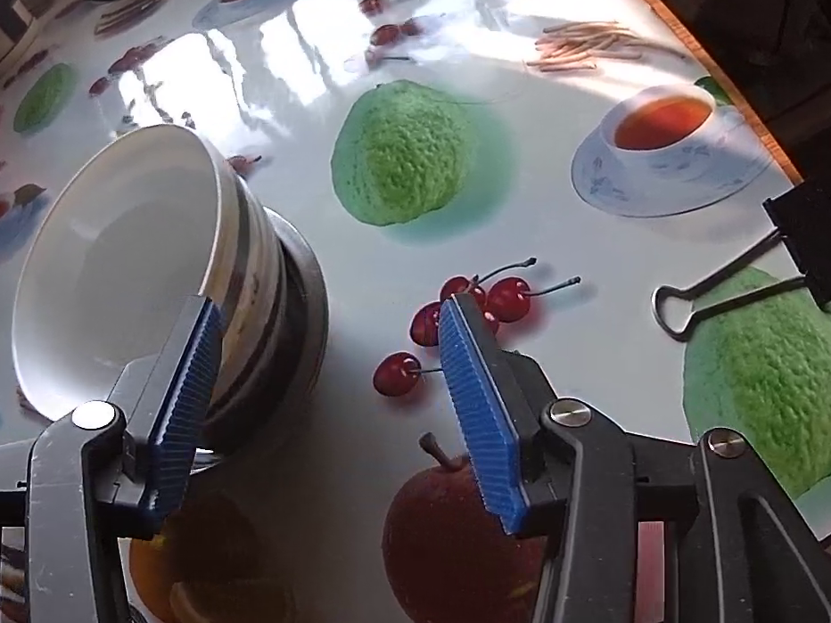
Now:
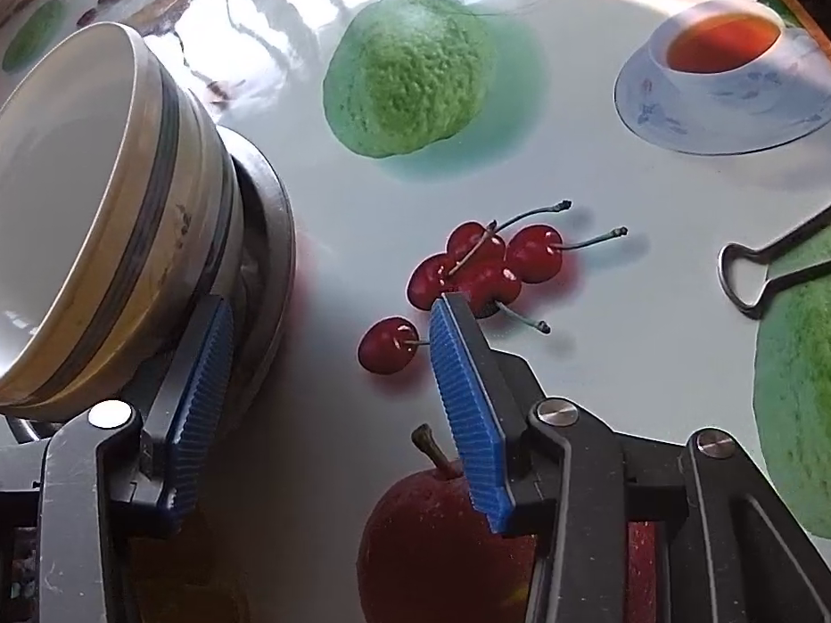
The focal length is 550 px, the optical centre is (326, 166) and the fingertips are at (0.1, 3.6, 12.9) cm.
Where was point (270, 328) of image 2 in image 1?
[312, 363]
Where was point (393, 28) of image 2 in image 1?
[389, 114]
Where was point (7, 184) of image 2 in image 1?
[91, 256]
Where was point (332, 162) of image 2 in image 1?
[343, 230]
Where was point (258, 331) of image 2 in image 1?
[302, 365]
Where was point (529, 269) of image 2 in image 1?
[504, 312]
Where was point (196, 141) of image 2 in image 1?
[257, 222]
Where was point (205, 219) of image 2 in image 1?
[268, 282]
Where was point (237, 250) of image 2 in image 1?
[285, 305]
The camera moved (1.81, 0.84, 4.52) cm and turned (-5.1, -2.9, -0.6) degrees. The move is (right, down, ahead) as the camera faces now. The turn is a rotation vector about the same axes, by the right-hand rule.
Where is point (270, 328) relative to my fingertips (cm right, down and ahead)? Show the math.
Same point in image 1: (312, 363)
Lens distortion: small
Without the rotation = (312, 363) rotated by (5.1, 2.9, 0.6) degrees = (338, 309)
Disparity in x = 338 - 270 = 68 px
Pixels from centre = 338 - 326 = 12 px
Depth = (focal length * move right - pixels from centre * move ahead) / disparity = (550 * 1.81 - 12 * 4.52) / 68 = (995.5 - 54.24) / 68 = 941.26 / 68 = 13.8 cm
Right of the camera = (x - centre x) * depth / focal length = (270 - 326) * 13.8 / 550 = -1.4 cm
Down from the camera = (y - centre y) * depth / focal length = (328 - 166) * 13.8 / 550 = 4.1 cm
From the fingertips = (right, down, depth) - fingertips = (-1.4, 4.1, 13.8) - (0.1, 3.6, 12.9) = (-1.5, 0.5, 0.9) cm
Between the fingers? maybe
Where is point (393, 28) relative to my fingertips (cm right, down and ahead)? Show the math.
Same point in image 1: (389, 114)
Lens distortion: too large to triangulate
Depth by eye ≈ 23.5 cm
Right of the camera ≈ 3.0 cm
Down from the camera ≈ -6.1 cm
From the fingertips = (right, down, depth) - fingertips = (3.0, -6.1, 23.5) - (0.1, 3.6, 12.9) = (2.9, -9.7, 10.6) cm
Between the fingers? no
